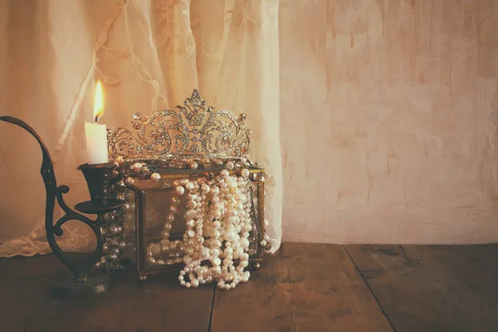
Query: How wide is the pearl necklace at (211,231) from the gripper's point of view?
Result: About 8.3cm.
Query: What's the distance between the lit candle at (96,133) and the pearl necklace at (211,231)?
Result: About 14.7cm.
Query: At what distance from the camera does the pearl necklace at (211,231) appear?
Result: About 56.2cm.
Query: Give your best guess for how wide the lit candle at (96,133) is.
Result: About 2.0cm.
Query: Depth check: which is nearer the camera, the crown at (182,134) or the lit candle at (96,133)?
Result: The lit candle.
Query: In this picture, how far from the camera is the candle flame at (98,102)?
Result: About 53.5cm.
